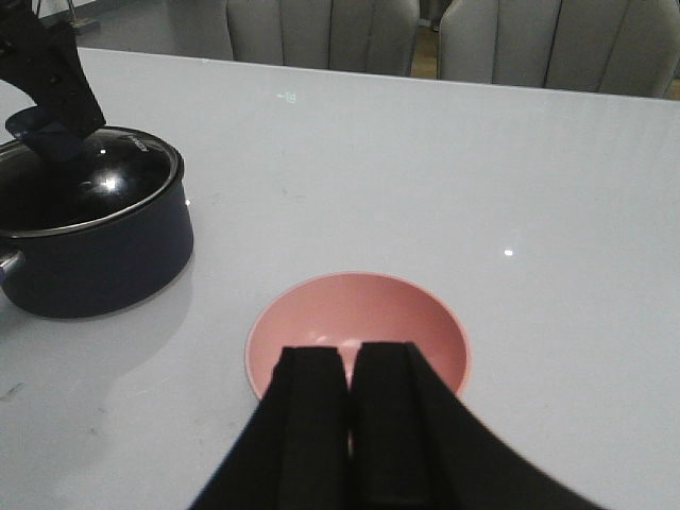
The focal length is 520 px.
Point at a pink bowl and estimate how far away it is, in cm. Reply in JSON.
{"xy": [361, 312], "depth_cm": 37.7}
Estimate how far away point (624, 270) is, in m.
0.46
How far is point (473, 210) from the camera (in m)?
0.54
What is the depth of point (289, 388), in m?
0.10
